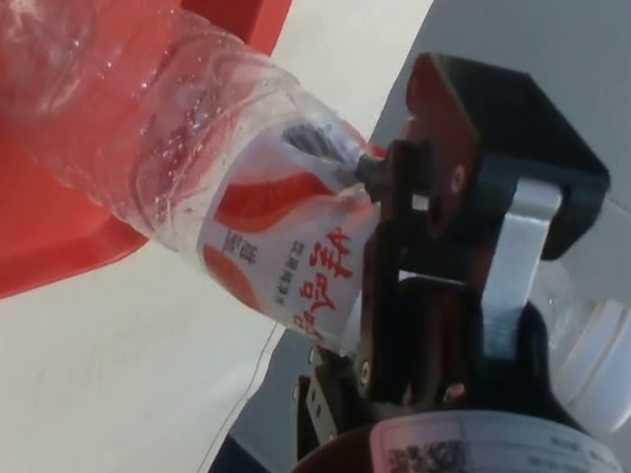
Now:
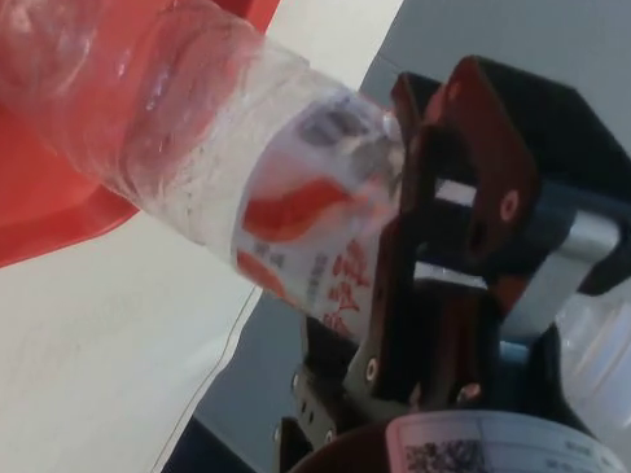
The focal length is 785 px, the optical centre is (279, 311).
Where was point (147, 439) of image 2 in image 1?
[178, 465]
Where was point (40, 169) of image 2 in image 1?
[49, 198]
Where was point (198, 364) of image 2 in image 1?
[228, 390]
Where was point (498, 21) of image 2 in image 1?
[536, 43]
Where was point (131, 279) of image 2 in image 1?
[150, 305]
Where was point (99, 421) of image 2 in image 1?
[126, 446]
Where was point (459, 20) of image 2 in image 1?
[496, 43]
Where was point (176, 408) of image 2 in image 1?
[207, 434]
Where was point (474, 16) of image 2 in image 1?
[512, 38]
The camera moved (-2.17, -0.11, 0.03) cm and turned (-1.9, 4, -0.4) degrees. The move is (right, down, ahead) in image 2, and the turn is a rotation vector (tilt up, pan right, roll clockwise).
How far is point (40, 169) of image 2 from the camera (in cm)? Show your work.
Same point in image 1: (49, 198)
Lens distortion: small
With the camera's turn undone = (49, 198) rotated by (1.9, -4, 0.4) degrees = (-12, 166)
Parallax in x = -12 − 40 = -52 px
Pixels from centre = -12 − 279 = -291 px
Depth = (focal length × move right − pixels from centre × move ahead) ÷ parallax = (785 × (-2.17) − (-291) × 0.03) ÷ (-52) = (-1703.45 − (-8.73)) ÷ (-52) = -1694.72 ÷ (-52) = 32.6 cm
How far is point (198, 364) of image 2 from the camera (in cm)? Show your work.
Same point in image 1: (228, 390)
Lens distortion: small
With the camera's turn undone = (228, 390) rotated by (1.9, -4, 0.4) degrees = (172, 364)
Parallax in x = 172 − 198 = -26 px
Pixels from centre = 172 − 279 = -107 px
Depth = (focal length × move right − pixels from centre × move ahead) ÷ parallax = (785 × (-2.17) − (-107) × 0.03) ÷ (-26) = (-1703.45 − (-3.21)) ÷ (-26) = -1700.24 ÷ (-26) = 65.4 cm
